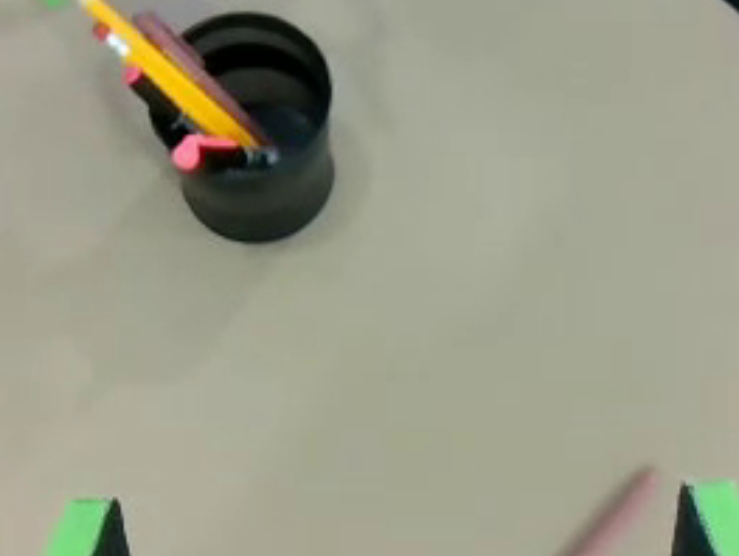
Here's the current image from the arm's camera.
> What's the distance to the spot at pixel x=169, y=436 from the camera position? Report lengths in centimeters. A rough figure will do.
About 50 centimeters from the camera.
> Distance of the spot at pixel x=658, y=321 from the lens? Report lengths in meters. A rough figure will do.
I'd estimate 0.52 meters.
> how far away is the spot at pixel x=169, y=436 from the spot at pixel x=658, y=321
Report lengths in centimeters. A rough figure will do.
It's about 26 centimeters.
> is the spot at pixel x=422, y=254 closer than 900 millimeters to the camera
yes
